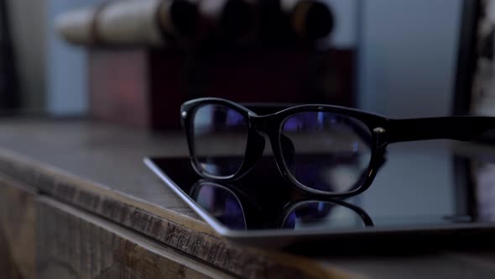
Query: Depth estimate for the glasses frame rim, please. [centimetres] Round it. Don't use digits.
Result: Fifty centimetres
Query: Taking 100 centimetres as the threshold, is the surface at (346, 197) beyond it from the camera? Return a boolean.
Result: False
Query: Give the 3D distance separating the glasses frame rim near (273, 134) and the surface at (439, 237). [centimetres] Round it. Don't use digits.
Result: Eleven centimetres
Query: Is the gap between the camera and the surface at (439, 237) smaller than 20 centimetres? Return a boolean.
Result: False
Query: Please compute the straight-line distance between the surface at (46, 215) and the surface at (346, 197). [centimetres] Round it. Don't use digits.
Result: Twenty-two centimetres
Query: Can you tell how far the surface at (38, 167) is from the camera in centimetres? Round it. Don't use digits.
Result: Sixty-six centimetres
